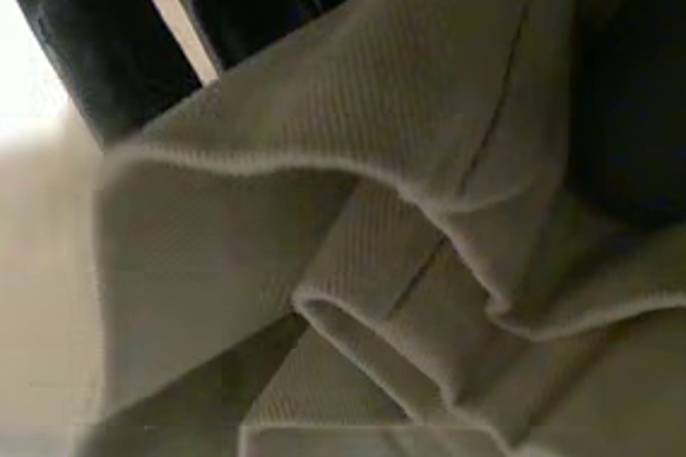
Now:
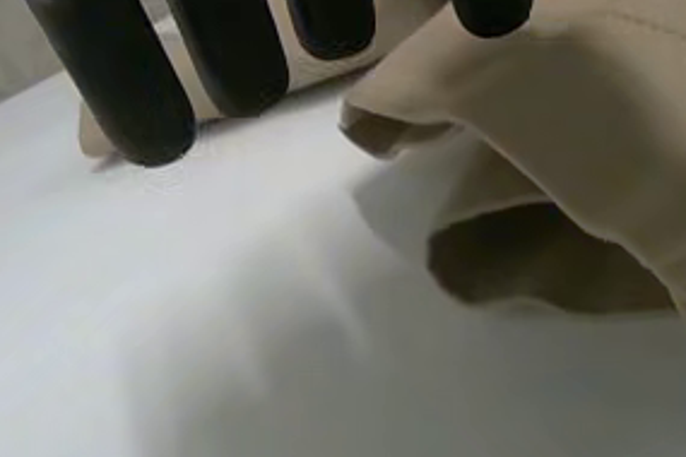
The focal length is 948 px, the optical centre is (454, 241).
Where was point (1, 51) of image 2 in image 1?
out of view
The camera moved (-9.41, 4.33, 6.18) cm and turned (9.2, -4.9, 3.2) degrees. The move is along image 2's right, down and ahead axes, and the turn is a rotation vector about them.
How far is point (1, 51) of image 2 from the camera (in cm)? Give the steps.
Match in image 1: out of view, so can't triangulate
Depth ~ 58.4 cm
